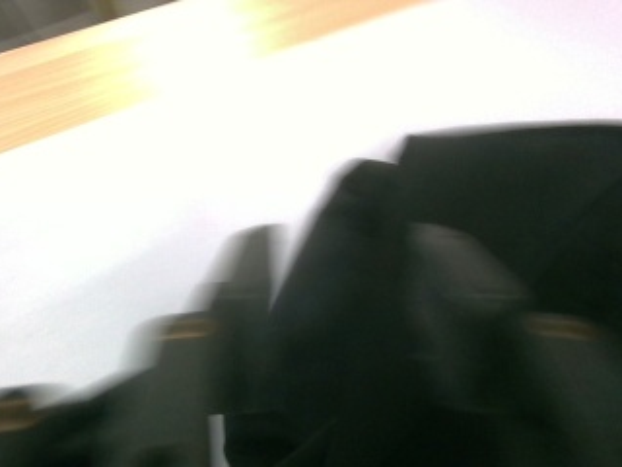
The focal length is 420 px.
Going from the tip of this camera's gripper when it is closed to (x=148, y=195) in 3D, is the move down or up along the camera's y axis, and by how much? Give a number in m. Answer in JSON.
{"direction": "up", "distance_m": 0.024}

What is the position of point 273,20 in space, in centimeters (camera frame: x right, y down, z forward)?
(-2.3, -12.9, 25.5)

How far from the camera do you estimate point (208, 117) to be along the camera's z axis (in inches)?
7.96

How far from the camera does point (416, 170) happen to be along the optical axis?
193mm

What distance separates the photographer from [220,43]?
255 mm

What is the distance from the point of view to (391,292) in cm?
16.4

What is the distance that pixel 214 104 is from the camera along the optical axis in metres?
0.206

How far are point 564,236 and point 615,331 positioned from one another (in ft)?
0.139

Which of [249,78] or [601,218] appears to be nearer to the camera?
[601,218]

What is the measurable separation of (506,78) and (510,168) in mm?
63

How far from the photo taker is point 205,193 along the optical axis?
181 millimetres

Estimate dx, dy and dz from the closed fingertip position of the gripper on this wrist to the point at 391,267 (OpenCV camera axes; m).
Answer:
(0.024, 0.006, 0.055)

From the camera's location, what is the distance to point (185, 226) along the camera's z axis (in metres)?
0.173

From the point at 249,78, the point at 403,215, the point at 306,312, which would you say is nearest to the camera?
the point at 306,312

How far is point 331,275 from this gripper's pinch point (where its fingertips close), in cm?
5.4

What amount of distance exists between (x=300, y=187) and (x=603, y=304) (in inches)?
5.19

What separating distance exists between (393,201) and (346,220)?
2.3 centimetres

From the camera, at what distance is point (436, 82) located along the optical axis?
0.734ft

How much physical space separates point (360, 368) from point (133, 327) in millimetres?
83

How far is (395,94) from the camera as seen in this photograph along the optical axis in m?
0.218

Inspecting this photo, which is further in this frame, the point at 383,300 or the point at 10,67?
the point at 10,67

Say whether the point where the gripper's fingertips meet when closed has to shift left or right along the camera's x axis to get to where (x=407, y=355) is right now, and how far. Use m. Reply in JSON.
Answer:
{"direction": "right", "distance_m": 0.025}

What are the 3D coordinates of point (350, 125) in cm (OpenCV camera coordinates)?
(1.9, -5.2, 20.5)

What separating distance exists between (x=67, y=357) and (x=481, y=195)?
0.177 m

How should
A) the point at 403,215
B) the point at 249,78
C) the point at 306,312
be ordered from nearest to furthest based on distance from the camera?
the point at 306,312 < the point at 403,215 < the point at 249,78

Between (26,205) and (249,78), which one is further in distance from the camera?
(249,78)

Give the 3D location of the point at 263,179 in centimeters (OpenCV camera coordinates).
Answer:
(-2.1, -2.4, 18.7)
